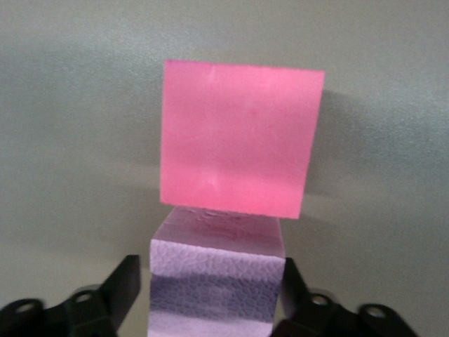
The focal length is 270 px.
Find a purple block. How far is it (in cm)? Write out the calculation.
Position in the image: (217, 262)
Edges: (151, 271), (282, 274)
Apparent span = √((282 - 151)² + (274 - 271)²) = 131 px
Physical span ≈ 5.9 cm
Distance = focal length × physical span / apparent span = 270 × 5.9 / 131 = 12.2 cm
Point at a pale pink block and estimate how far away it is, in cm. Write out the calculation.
Position in the image: (239, 123)
Edges: (162, 132), (311, 144)
Apparent span = √((311 - 162)² + (144 - 132)²) = 149 px
Physical span ≈ 5.9 cm
Distance = focal length × physical span / apparent span = 270 × 5.9 / 149 = 10.7 cm
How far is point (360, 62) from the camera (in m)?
0.149
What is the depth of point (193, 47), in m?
0.156
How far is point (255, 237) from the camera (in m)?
0.130
